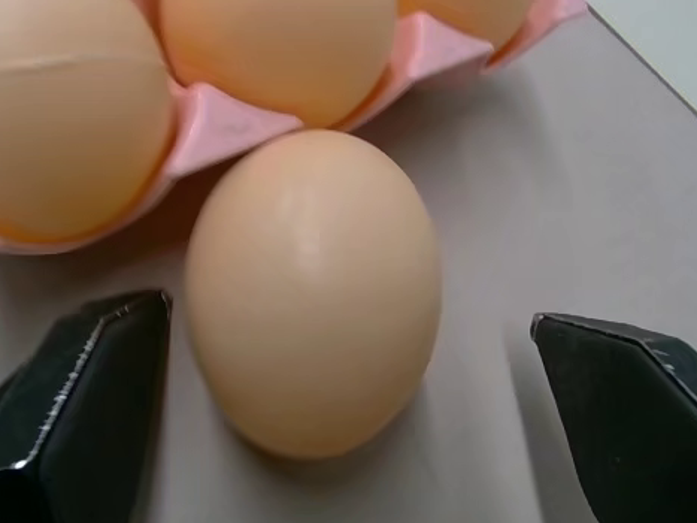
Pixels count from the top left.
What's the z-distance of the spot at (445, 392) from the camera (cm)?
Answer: 10.6 cm.
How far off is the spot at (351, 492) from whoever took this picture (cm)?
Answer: 9.3 cm.
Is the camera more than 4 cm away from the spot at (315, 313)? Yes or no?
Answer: Yes.
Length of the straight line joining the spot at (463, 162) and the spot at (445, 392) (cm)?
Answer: 5.2 cm.
